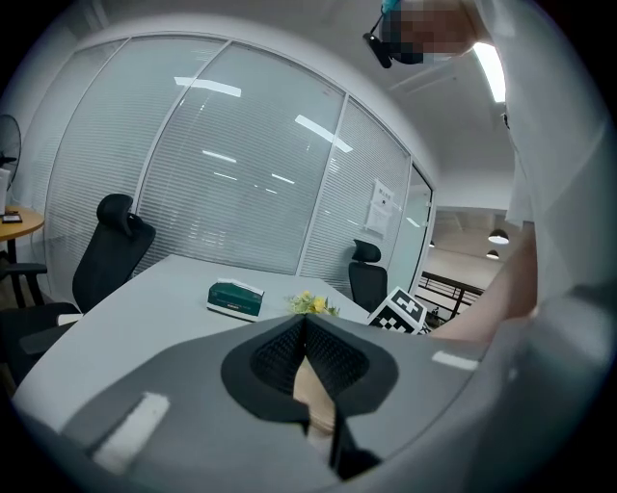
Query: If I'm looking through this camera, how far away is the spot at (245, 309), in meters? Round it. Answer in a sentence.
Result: From the lens, the spot at (245, 309) is about 0.38 m away.
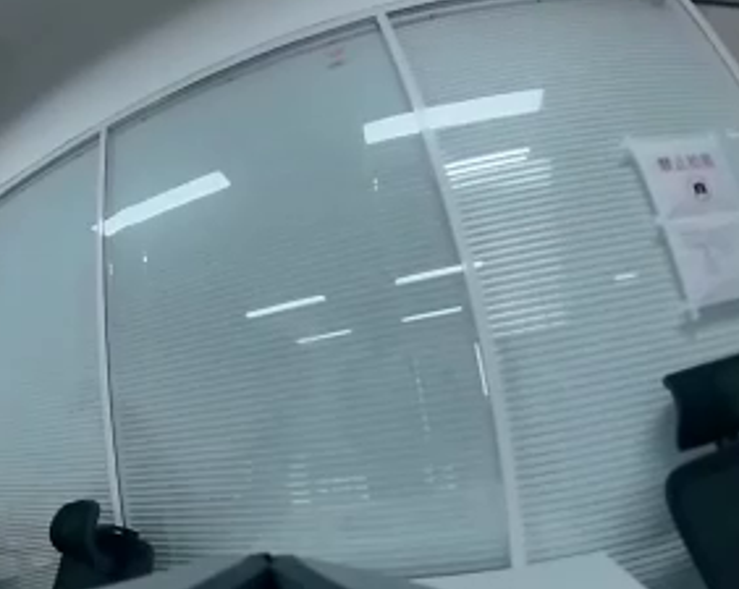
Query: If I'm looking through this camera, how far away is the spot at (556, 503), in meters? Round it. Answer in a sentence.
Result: From the lens, the spot at (556, 503) is about 0.82 m away.
